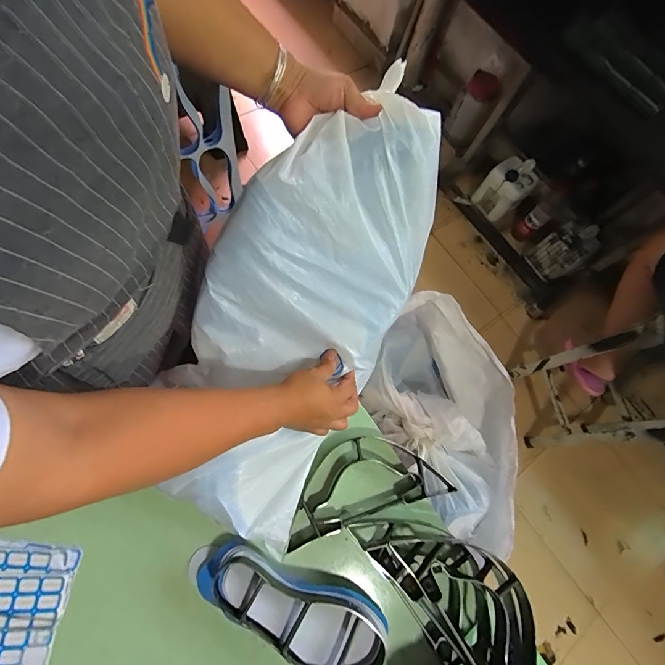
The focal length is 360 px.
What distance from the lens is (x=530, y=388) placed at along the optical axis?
4.922ft

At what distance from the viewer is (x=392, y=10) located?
157.0 cm

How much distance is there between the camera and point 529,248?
1613 mm

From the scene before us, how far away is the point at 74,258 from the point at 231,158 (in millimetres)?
949

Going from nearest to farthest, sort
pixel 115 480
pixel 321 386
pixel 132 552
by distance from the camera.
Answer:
pixel 115 480 → pixel 321 386 → pixel 132 552

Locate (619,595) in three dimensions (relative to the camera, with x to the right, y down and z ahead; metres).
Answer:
(0.989, 0.908, 1.243)

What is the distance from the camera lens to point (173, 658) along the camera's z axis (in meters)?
0.484

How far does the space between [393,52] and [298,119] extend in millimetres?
1684

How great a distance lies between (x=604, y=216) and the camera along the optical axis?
4.835 ft

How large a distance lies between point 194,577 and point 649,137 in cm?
139.8

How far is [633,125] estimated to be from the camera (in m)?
0.969

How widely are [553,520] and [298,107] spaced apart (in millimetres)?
1566

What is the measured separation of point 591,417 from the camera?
4.953 feet

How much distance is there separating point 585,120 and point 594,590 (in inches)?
64.73

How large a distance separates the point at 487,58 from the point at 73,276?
1.896 m

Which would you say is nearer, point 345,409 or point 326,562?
point 345,409

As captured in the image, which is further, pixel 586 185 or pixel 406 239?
pixel 586 185

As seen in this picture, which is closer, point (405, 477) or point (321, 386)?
point (321, 386)

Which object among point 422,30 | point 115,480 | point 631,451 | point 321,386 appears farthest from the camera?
point 422,30

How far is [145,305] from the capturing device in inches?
15.06

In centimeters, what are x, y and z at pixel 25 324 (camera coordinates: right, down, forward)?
(-14.4, -0.4, 16.9)

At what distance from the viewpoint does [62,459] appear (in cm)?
23.3

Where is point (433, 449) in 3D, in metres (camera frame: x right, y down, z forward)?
(0.219, 0.252, 0.777)
